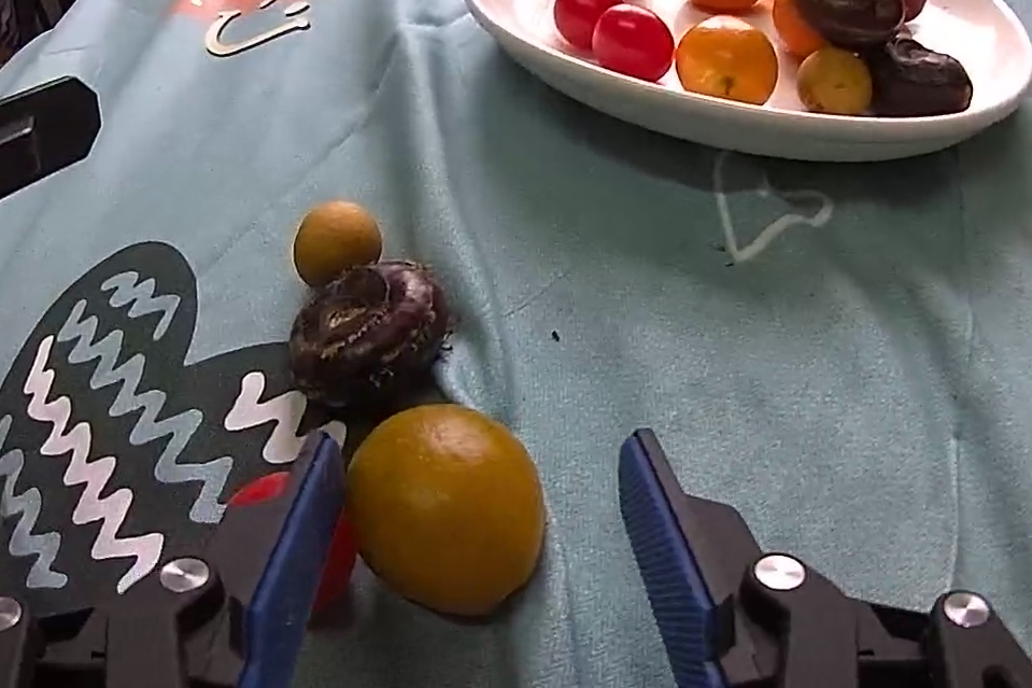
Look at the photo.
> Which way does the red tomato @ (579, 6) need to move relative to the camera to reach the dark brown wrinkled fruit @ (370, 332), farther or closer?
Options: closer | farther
closer
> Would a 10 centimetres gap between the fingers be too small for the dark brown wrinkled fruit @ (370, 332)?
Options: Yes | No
No
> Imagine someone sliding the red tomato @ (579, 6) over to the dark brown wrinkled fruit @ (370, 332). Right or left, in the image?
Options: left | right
left
